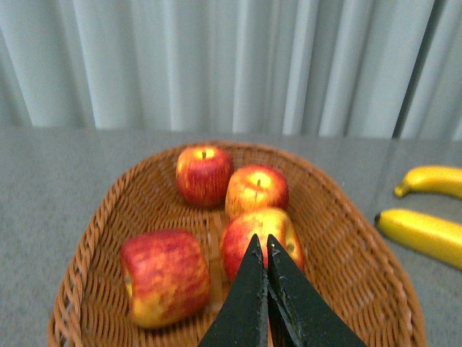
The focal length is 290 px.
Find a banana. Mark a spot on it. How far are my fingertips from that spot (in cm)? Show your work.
Where the fingertips would meet: pixel (256, 238), depth: about 10.2 cm
Banana: pixel (430, 235), depth: about 30.0 cm
Ahead = object depth - fingertip depth = 30.0 - 10.2 = 19.8 cm
Right of the fingertips: about 20.1 cm
Down from the fingertips: about 3.9 cm
Distance = sqrt(ahead^2 + right^2 + down^2) = sqrt(19.8^2 + 20.1^2 + 3.9^2) = 28.5 cm
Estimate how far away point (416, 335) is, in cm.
16.6
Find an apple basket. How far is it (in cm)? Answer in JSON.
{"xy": [351, 267], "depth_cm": 23.7}
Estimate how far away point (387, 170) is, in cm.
49.2
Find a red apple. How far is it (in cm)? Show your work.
Position in the image: (257, 187)
Edges: (226, 195), (287, 183)
Apparent size = sqrt((287 - 226)^2 + (195 - 183)^2) = 62 px
Real size: about 6.3 cm
Depth = focal length * real size / apparent size = 290 * 6.3 / 62 = 29.5 cm
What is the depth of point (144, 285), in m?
0.192
